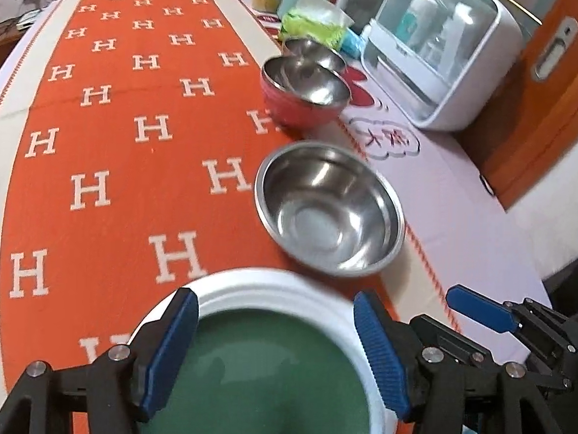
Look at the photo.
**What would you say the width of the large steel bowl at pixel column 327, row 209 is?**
It measures about 14.7 cm.

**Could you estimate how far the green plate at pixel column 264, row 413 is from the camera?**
Somewhere near 18.4 cm.

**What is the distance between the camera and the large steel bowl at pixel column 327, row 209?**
Estimated at 32.7 cm.

